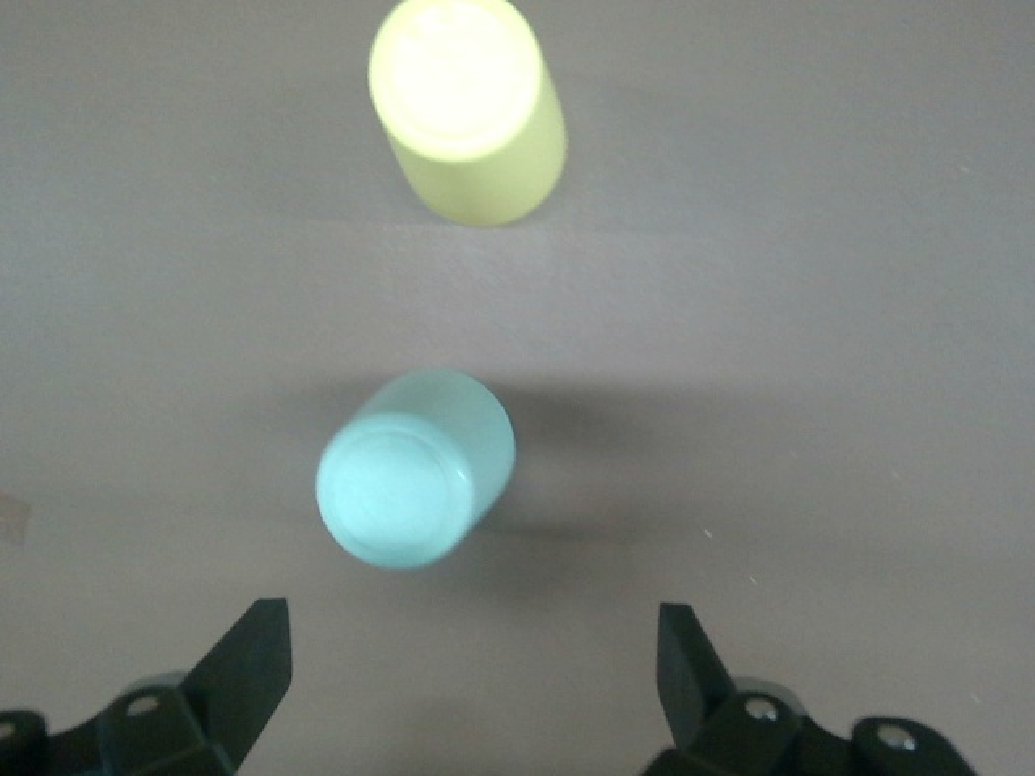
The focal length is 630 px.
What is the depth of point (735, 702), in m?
0.108
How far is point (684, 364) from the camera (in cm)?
29.0
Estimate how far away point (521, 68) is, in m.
0.200
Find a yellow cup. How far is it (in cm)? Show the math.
Position in the image: (464, 105)
Opposite edges: (387, 137), (550, 77)
Span in the image = sqrt((550 - 387)^2 + (137 - 77)^2) = 174 px
Physical span: about 5.8 cm
Distance from the camera = focal length * physical span / span in the image = 630 * 5.8 / 174 = 21.0 cm
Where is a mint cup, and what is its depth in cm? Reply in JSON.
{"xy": [416, 471], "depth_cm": 21.5}
